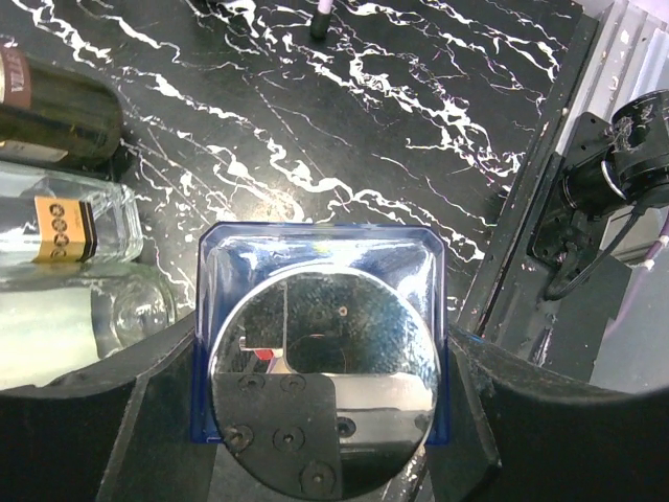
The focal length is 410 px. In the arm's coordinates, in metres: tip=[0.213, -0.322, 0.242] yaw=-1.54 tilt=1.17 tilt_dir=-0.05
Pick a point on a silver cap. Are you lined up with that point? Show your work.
Silver cap: pixel (324, 356)
Spot straight below the gripper: (321, 304)
Gap right in the picture ≈ -0.009 m
Gap up in the picture ≈ -0.021 m
Picture right, in the arm's axes = (cos(yaw), sin(yaw)) = (cos(-1.54), sin(-1.54)) = (0.031, -1.000)
Picture up, in the arm's axes = (-sin(yaw), cos(yaw)) = (1.000, 0.031)
Move = gap right * picture right + gap up * picture up = -0.009 * (0.031, -1.000) + (-0.021) * (1.000, 0.031) = (-0.021, 0.008) m
Goal = tip + move = (0.213, -0.322) + (-0.021, 0.008) = (0.192, -0.314) m
Distance to move = sqrt((-0.021)^2 + 0.008^2) = 0.022 m
Lined up (within 0.02 m)? 0.022 >= 0.02, so no
